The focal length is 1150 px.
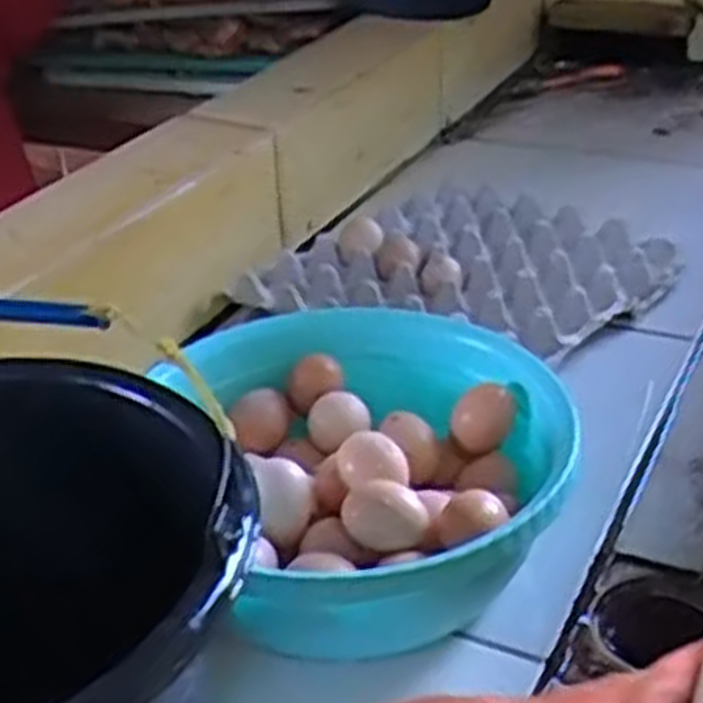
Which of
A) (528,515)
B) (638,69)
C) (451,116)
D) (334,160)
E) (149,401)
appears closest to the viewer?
(149,401)

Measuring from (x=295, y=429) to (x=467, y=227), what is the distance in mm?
356

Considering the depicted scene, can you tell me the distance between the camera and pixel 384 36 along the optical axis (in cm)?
119.5

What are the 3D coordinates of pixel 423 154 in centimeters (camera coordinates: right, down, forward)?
(8.6, -23.7, 137.8)

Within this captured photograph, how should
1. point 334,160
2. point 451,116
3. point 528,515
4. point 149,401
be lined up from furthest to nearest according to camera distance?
1. point 451,116
2. point 334,160
3. point 528,515
4. point 149,401

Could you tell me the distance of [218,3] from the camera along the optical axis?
1474mm

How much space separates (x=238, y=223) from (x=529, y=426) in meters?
0.37

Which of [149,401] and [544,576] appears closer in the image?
[149,401]

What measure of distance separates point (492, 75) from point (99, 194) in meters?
0.65

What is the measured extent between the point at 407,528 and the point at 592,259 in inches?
17.77

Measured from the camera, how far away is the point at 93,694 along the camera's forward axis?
401 mm

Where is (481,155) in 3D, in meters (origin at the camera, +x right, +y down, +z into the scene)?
(0.159, -0.239, 1.401)

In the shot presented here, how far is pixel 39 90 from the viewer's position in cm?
153.9

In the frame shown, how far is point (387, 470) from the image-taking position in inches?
26.43

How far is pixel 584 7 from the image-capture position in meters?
1.61

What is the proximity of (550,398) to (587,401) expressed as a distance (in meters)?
0.21

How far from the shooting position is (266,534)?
0.67 metres

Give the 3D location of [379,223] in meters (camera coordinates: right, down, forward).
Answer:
(0.026, -0.118, 1.056)

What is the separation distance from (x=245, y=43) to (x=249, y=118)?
428 millimetres

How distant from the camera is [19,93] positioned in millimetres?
1553

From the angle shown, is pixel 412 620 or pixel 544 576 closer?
pixel 412 620

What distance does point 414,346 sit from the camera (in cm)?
81.5
